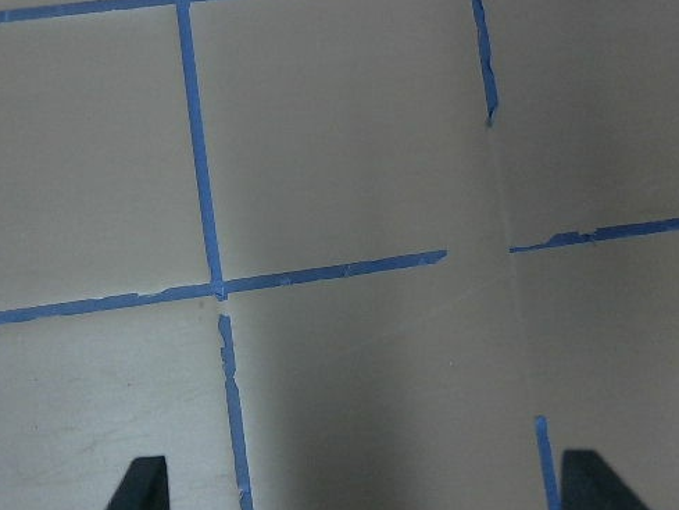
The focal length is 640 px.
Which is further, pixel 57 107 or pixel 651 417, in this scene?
pixel 651 417

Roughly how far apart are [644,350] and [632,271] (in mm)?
65

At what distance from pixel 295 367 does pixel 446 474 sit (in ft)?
0.479

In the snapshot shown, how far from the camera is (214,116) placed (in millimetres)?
513

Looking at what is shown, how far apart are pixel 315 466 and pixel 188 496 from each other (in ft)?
0.331

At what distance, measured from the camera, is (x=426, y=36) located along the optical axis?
21.05 inches

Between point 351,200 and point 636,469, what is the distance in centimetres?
31.4

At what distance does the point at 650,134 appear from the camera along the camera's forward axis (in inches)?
21.65

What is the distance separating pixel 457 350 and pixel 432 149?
0.540 feet

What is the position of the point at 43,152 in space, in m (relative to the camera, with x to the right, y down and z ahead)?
(-0.234, -0.081, 0.498)

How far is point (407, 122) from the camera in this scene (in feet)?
1.736

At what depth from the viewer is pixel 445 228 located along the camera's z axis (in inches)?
20.78

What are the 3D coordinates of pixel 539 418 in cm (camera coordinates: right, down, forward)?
(16.0, 13.1, 52.8)

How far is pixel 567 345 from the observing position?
0.533 meters

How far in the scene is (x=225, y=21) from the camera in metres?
0.518

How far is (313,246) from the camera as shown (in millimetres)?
516

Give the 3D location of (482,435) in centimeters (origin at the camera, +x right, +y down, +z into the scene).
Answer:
(11.3, 14.3, 52.2)

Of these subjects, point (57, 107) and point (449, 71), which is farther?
point (449, 71)

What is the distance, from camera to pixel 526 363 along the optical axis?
0.529 m

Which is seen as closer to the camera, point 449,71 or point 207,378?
point 207,378

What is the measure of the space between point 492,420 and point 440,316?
3.61 inches
